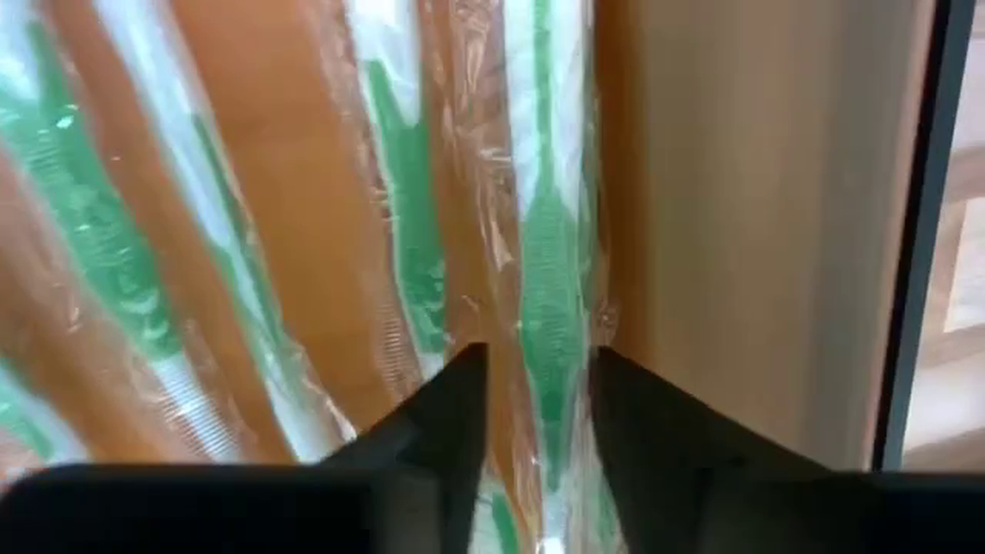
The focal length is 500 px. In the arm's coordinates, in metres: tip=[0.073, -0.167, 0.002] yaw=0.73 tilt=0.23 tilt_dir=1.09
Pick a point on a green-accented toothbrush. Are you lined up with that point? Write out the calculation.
Green-accented toothbrush: at (46, 143)
Spot straight below the gripper: (530, 347)
Error right in the image ≈ -0.091 m
Error up in the image ≈ 0.047 m
Image right, in the arm's axes = (cos(yaw), sin(yaw)) = (cos(0.73), sin(0.73)) = (0.745, 0.667)
Image up, in the arm's axes = (-sin(yaw), cos(yaw)) = (-0.667, 0.745)
Move = error right * image right + error up * image up = -0.091 * (0.745, 0.667) + 0.047 * (-0.667, 0.745) = (-0.099, -0.026) m
Target = tip + move = (0.073, -0.167) + (-0.099, -0.026) = (-0.026, -0.193) m
Distance to move = sqrt((-0.099)^2 + (-0.026)^2) = 0.102 m
Lined up (within 0.02 m)? 0.102 >= 0.02, so no
